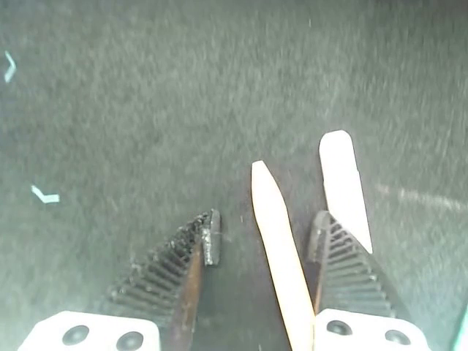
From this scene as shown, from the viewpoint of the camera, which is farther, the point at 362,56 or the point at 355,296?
the point at 362,56

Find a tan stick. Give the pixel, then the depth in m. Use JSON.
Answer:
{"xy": [278, 252], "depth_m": 0.112}

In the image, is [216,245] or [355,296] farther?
[216,245]

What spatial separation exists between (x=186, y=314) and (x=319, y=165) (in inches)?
2.56

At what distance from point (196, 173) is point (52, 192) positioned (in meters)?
0.048

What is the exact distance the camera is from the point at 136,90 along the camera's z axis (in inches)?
4.36

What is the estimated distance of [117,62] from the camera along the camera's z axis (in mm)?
110

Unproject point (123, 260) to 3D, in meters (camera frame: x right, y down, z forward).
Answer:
(-0.036, 0.030, 0.112)

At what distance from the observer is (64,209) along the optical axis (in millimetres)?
110

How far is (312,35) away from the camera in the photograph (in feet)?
0.377

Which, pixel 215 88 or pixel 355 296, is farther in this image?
pixel 215 88

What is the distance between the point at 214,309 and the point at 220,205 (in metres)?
0.036

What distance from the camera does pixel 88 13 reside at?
109 mm

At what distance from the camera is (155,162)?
11.2 cm

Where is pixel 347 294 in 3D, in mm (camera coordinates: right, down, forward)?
(30, 32, 86)

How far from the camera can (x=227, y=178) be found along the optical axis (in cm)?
11.3

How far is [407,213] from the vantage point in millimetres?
120

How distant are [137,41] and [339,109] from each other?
2.86 inches
